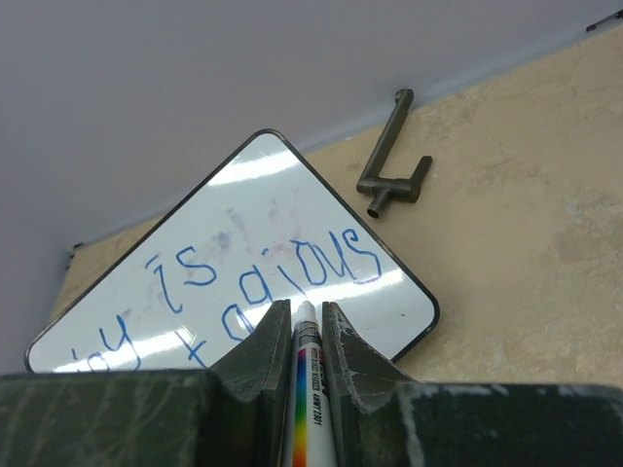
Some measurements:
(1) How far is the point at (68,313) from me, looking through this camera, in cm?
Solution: 50.7 centimeters
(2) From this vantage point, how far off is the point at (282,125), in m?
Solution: 0.731 meters
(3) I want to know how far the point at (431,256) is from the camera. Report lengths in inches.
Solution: 20.1 inches
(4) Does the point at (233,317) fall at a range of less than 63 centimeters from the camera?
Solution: Yes
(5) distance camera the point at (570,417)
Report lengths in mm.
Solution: 33 millimeters
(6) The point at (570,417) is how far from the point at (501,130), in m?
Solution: 0.594 meters
